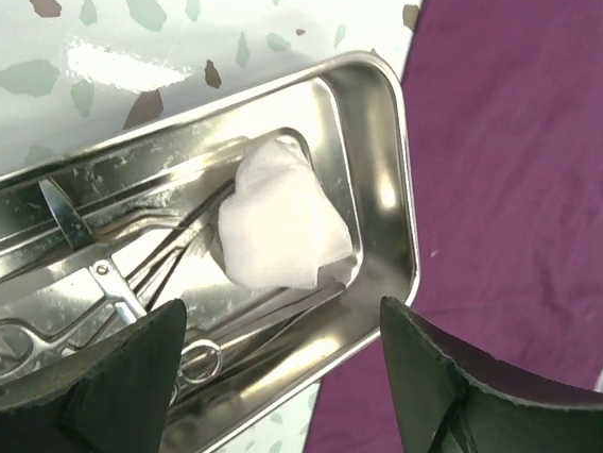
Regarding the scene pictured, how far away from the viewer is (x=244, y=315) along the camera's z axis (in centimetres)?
24.2

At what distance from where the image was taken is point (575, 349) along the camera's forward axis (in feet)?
1.846

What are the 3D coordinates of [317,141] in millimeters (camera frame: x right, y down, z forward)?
(9, -47, 234)

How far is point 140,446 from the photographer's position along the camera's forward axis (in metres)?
0.104

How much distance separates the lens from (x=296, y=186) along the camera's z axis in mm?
207

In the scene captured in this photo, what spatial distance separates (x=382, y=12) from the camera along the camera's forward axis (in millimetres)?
232

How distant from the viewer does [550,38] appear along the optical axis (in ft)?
1.041

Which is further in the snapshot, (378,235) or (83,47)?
(378,235)

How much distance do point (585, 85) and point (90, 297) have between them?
0.421 metres

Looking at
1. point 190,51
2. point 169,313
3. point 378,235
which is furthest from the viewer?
point 378,235

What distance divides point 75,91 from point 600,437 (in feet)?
0.620

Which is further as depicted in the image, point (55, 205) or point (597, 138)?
point (597, 138)

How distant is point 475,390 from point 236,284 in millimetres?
175

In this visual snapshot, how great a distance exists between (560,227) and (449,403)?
415 mm

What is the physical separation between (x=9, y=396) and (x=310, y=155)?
7.30 inches

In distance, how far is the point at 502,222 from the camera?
360 mm

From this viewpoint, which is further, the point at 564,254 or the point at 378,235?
the point at 564,254

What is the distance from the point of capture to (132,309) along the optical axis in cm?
19.6

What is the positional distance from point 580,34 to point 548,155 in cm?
9.9

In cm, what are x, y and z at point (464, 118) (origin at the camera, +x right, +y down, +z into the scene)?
(11.6, -7.6, 29.3)

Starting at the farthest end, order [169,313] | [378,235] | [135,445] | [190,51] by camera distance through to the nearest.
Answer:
[378,235] → [190,51] → [169,313] → [135,445]

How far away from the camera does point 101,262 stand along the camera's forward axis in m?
0.186

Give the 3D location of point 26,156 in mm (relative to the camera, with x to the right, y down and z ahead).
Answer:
(-108, -27, 163)
